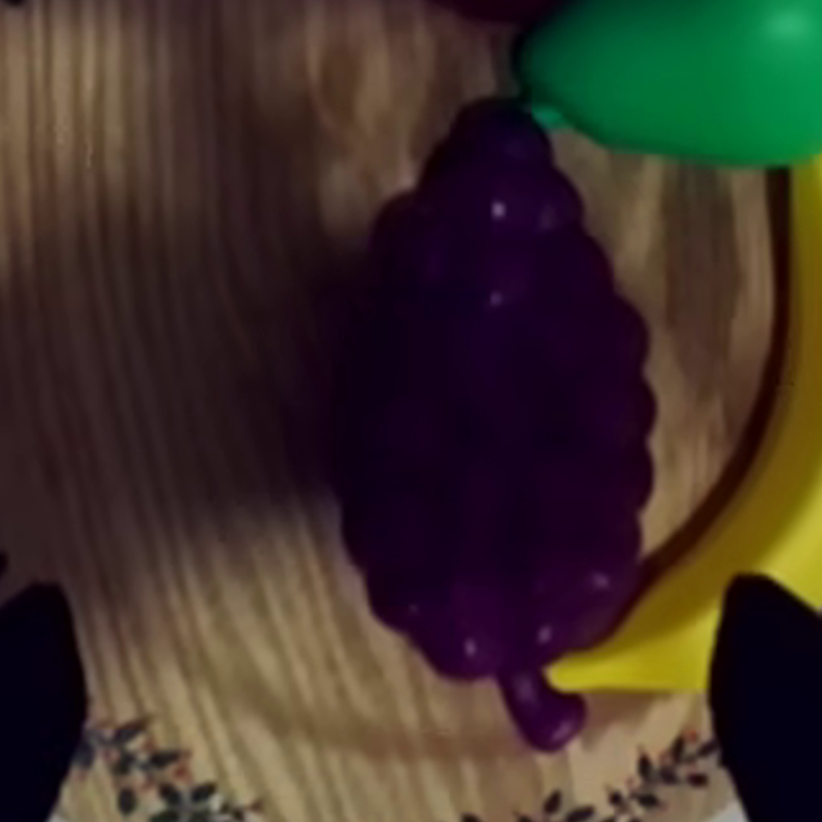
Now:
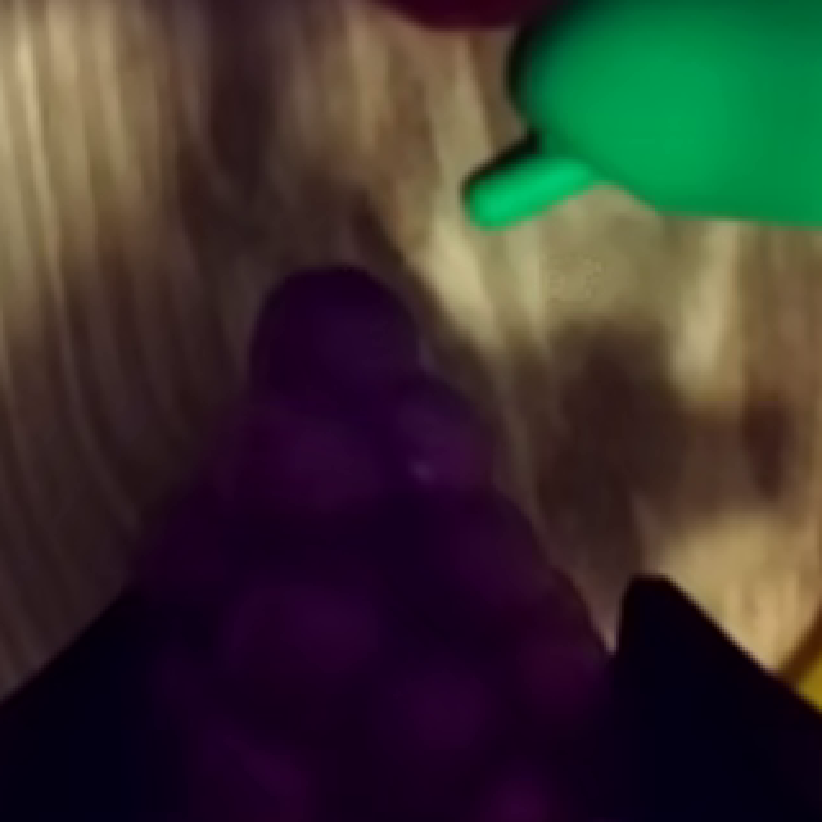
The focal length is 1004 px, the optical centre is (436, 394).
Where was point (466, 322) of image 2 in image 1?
hidden
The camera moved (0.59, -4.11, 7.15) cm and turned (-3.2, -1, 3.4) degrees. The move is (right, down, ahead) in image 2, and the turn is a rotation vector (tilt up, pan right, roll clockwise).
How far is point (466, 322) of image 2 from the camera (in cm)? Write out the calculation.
Same point in image 1: hidden, so can't triangulate
Depth ≈ 14.4 cm
